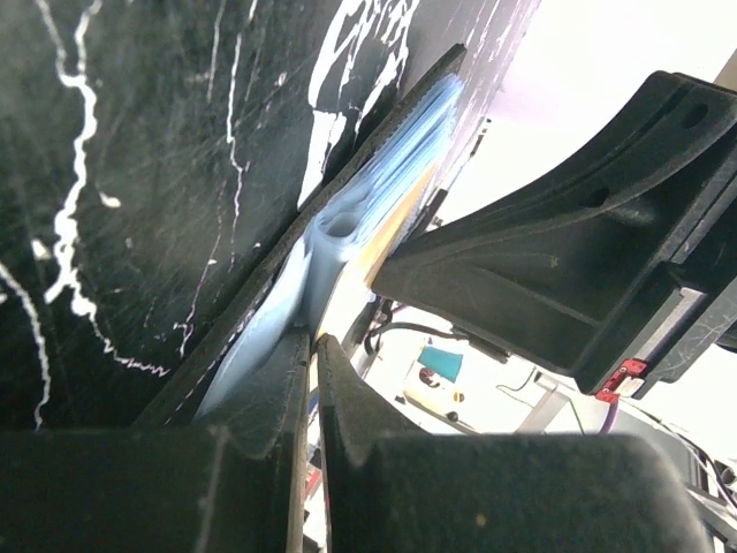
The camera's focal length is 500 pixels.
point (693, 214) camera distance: 6in
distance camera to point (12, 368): 2in
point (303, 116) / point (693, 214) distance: 5in
